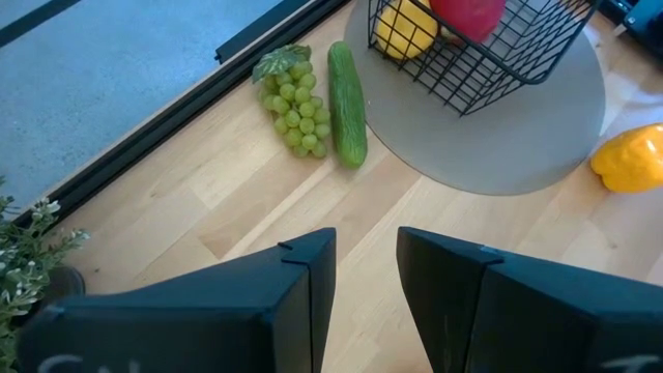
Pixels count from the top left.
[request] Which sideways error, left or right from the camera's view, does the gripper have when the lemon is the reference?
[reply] left
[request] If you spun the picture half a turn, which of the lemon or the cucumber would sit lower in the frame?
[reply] the lemon
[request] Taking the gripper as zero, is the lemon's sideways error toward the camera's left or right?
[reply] right
